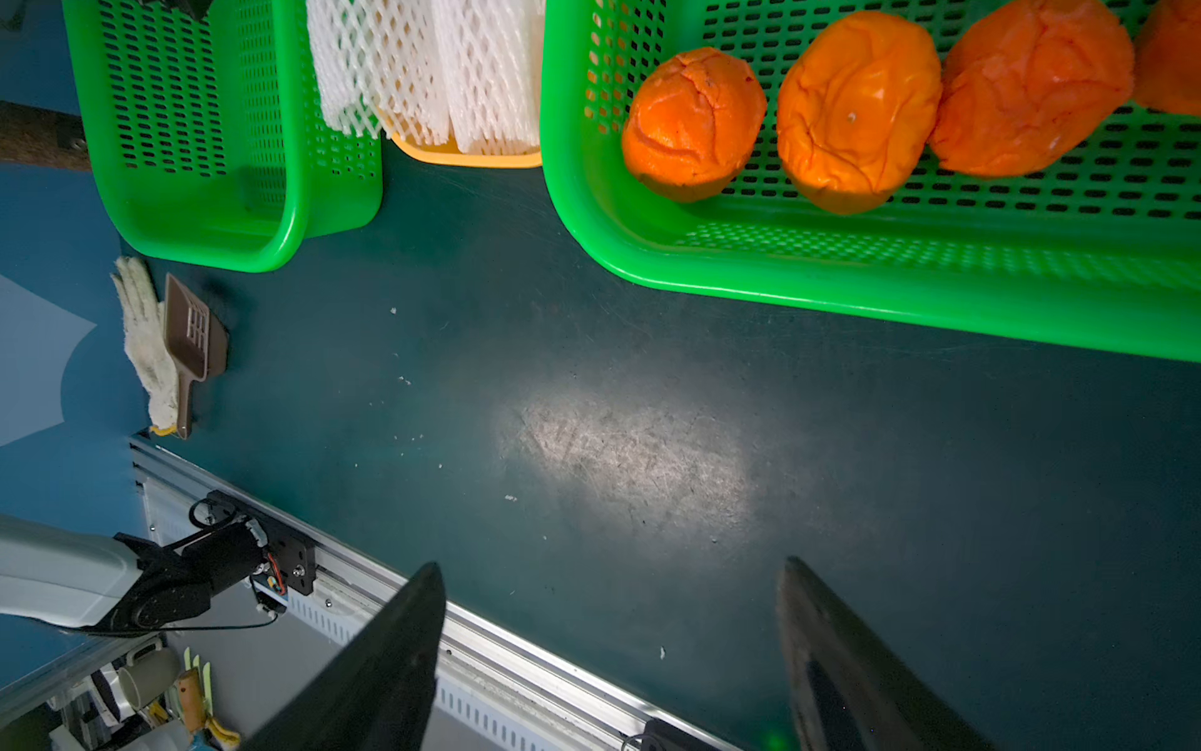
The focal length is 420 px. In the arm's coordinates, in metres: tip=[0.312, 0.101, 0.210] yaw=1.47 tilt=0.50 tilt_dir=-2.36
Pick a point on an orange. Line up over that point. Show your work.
Orange: pixel (698, 107)
Where the gripper would land: (721, 390)
Gap right in the picture ≈ -0.009 m
Gap up in the picture ≈ 0.140 m
Picture right, in the arm's axes = (cos(yaw), sin(yaw)) = (cos(1.47), sin(1.47)) = (0.101, 0.995)
Picture up, in the arm's axes = (-sin(yaw), cos(yaw)) = (-0.995, 0.101)
Move = gap right × picture right + gap up × picture up = -0.009 × (0.101, 0.995) + 0.140 × (-0.995, 0.101) = (-0.140, 0.005) m
Target = tip + move = (0.312, 0.101) + (-0.140, 0.005) = (0.172, 0.106) m
Distance to move = √((-0.140)² + 0.005²) = 0.140 m
Lined up before the move (within 0.02 m)? 0.140 ≥ 0.02, so no
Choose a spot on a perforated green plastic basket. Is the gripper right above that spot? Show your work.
Perforated green plastic basket: pixel (978, 243)
Where the gripper would land: (721, 390)
Gap right in the picture ≈ 0.119 m
Gap up in the picture ≈ 0.084 m
Picture right, in the arm's axes = (cos(yaw), sin(yaw)) = (cos(1.47), sin(1.47)) = (0.101, 0.995)
Picture up, in the arm's axes = (-sin(yaw), cos(yaw)) = (-0.995, 0.101)
Move = gap right × picture right + gap up × picture up = 0.119 × (0.101, 0.995) + 0.084 × (-0.995, 0.101) = (-0.072, 0.127) m
Target = tip + move = (0.312, 0.101) + (-0.072, 0.127) = (0.240, 0.228) m
Distance to move = √((-0.072)² + 0.127²) = 0.146 m
Lined up (within 0.02 m)? 0.146 ≥ 0.02, so no
